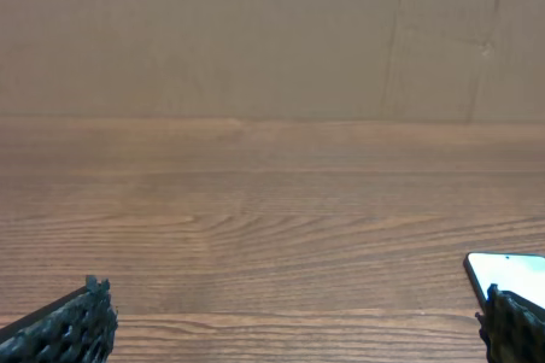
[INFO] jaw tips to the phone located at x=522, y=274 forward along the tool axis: 0.186 meters
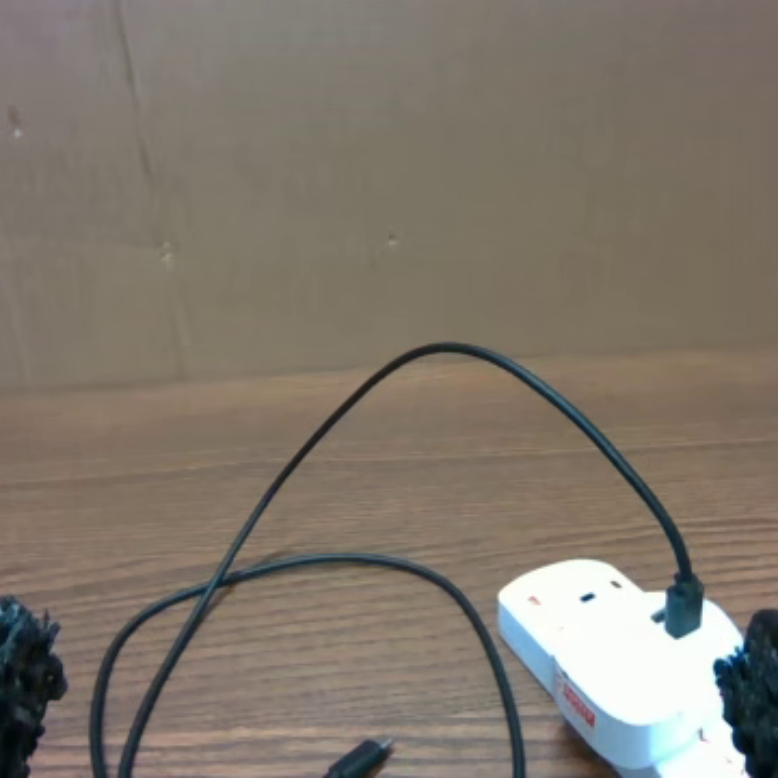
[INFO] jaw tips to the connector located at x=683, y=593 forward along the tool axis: 0.129 meters
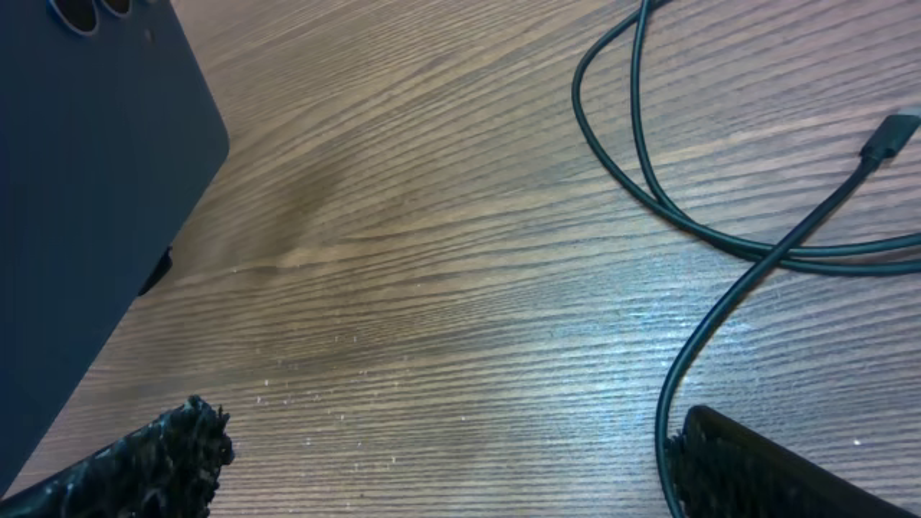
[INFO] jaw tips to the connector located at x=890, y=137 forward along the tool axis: 0.126 meters
